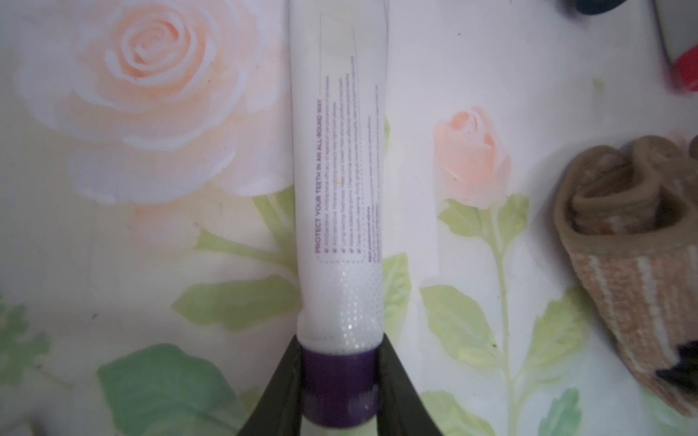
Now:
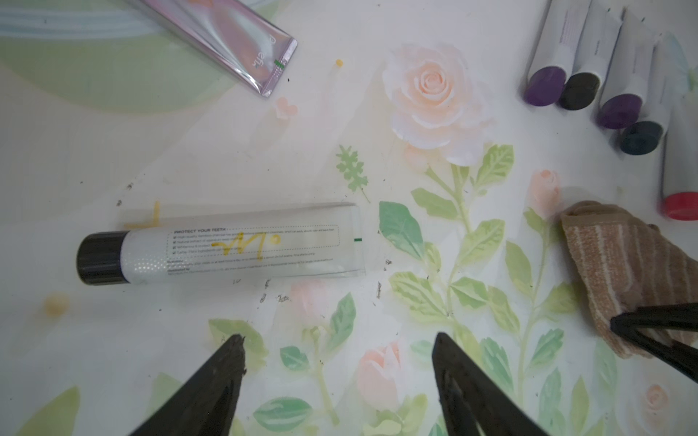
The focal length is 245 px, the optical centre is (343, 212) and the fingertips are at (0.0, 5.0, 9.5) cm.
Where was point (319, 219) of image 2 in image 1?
out of view
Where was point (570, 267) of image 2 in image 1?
[559, 266]
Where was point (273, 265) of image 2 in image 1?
out of view
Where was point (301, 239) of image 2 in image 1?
out of view
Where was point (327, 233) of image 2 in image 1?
out of view
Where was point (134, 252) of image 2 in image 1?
out of view
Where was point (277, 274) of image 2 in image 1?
out of view
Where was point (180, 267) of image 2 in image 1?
out of view
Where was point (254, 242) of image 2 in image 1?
out of view
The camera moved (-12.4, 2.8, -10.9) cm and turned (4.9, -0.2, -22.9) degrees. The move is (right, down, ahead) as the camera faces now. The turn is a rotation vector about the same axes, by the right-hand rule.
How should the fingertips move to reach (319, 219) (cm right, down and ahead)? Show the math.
In image 1: out of view, so can't triangulate
Depth by eye ~ 17.4 cm
Right of the camera = (x - centre x) * depth / focal length = (319 - 343) * 17.4 / 245 = -1.7 cm
Down from the camera = (y - centre y) * depth / focal length = (219 - 212) * 17.4 / 245 = 0.5 cm
From the fingertips = (right, down, depth) - fingertips = (-1.7, 0.5, 17.4) - (0.0, 5.0, 9.5) = (-1.7, -4.5, 7.9) cm
Between the fingers? no
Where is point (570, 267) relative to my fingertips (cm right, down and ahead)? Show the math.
In image 1: (559, 266)
Lens distortion: small
With the camera's turn undone = (559, 266) rotated by (-4.9, 0.2, 22.9) degrees = (525, 372)
Shift in y = 372 - 267 = 105 px
Pixels from centre = 372 - 212 = 160 px
Depth = (focal length * move down - pixels from centre * move ahead) / shift = (245 * 2.8 - 160 * (-10.9)) / 105 = (686 - (-1744)) / 105 = 2430 / 105 = 23.1 cm
Right of the camera ~ 21.5 cm
Down from the camera ~ 4.9 cm
From the fingertips = (right, down, depth) - fingertips = (21.5, 4.9, 23.1) - (0.0, 5.0, 9.5) = (21.5, -0.1, 13.6) cm
Between the fingers? no
